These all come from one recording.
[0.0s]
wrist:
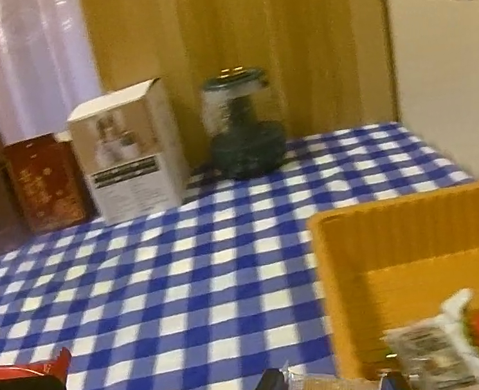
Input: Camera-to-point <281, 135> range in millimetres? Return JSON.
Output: {"result_mm": 762}
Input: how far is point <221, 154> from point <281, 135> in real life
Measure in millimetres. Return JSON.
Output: {"result_mm": 100}
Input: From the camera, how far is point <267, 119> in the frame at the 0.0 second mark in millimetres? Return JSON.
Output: {"result_mm": 740}
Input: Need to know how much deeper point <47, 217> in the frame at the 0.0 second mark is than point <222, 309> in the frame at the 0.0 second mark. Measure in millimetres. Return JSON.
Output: {"result_mm": 302}
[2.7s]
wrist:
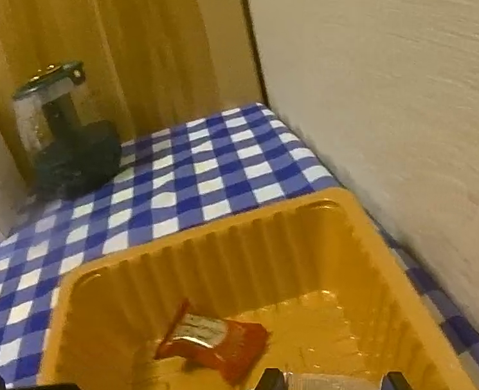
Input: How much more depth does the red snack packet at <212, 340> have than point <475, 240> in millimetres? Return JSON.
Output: {"result_mm": 41}
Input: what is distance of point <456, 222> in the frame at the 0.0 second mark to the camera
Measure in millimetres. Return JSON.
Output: {"result_mm": 456}
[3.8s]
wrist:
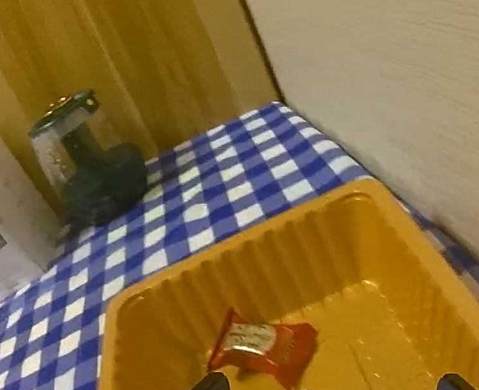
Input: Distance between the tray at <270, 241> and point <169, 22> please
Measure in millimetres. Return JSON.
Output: {"result_mm": 457}
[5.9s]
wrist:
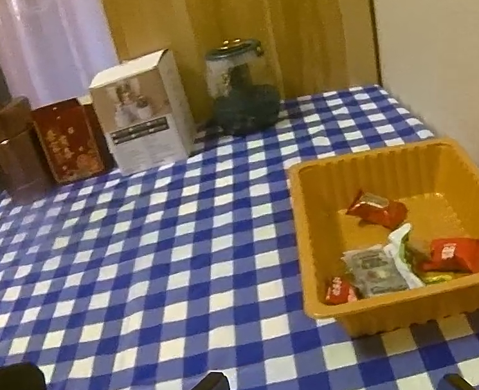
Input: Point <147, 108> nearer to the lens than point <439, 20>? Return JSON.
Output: {"result": false}
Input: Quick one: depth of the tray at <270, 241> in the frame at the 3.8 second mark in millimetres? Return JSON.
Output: {"result_mm": 332}
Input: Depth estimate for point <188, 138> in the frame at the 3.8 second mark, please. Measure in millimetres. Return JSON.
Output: {"result_mm": 745}
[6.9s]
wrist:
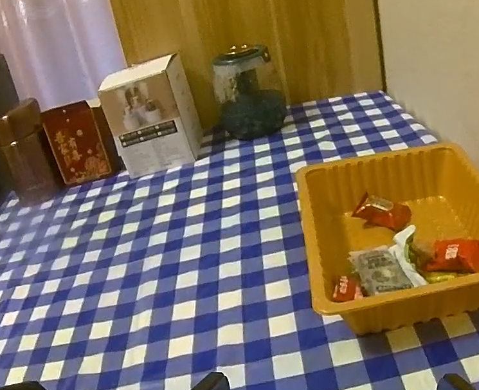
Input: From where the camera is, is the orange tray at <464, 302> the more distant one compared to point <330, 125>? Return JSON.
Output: {"result": false}
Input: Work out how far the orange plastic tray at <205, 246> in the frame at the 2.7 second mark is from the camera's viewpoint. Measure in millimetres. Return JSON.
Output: {"result_mm": 330}
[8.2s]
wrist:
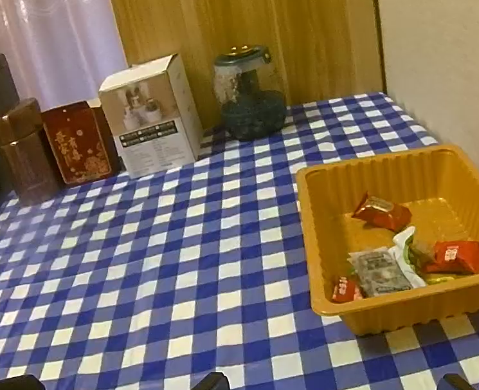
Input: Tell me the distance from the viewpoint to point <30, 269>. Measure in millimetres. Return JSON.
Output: {"result_mm": 716}
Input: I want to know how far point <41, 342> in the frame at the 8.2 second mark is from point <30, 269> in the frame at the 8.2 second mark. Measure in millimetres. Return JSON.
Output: {"result_mm": 196}
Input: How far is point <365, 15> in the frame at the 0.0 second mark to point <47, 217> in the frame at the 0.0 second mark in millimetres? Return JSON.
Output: {"result_mm": 648}
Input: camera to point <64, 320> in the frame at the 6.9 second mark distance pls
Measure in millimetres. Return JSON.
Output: {"result_mm": 584}
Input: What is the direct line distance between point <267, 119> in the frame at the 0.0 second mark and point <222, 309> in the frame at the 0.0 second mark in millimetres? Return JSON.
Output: {"result_mm": 351}
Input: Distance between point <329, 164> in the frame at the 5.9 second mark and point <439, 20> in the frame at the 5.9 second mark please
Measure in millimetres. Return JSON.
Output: {"result_mm": 273}
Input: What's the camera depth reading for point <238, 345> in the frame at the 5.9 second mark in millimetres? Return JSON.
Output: {"result_mm": 454}
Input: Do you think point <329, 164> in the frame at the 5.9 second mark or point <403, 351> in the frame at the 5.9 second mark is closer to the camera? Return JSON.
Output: {"result": "point <403, 351> in the frame at the 5.9 second mark"}
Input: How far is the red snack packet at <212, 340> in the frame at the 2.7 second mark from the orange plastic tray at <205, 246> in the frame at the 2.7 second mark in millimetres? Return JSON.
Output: {"result_mm": 68}
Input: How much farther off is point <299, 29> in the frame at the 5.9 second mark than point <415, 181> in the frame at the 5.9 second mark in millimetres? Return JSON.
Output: {"result_mm": 336}
